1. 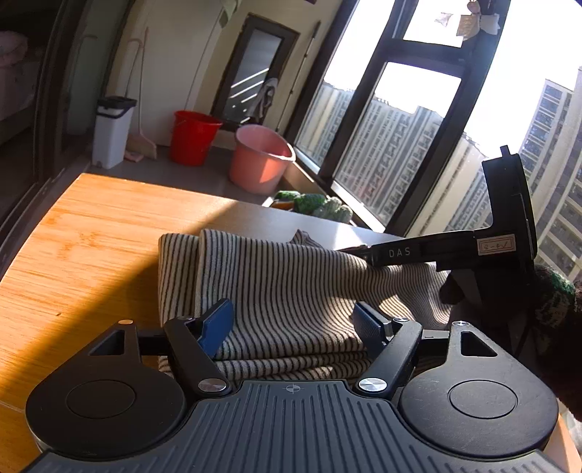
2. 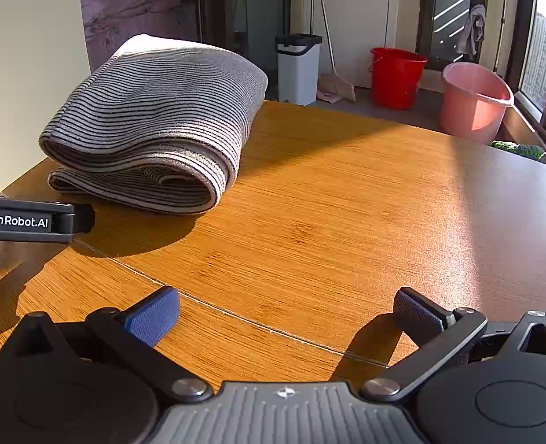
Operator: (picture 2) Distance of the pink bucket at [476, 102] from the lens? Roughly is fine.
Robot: The picture puts the pink bucket at [476, 102] at a depth of 1.28 meters.
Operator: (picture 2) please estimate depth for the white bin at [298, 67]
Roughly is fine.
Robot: Along the camera's viewing axis, the white bin at [298, 67] is 1.54 meters out.
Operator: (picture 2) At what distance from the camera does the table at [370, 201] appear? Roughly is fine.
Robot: The camera sees the table at [370, 201] at a depth of 0.22 meters.
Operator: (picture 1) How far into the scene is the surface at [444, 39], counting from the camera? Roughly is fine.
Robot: The estimated depth of the surface at [444, 39] from the camera is 0.88 meters.
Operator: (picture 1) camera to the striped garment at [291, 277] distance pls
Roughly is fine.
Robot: The depth of the striped garment at [291, 277] is 0.16 meters.
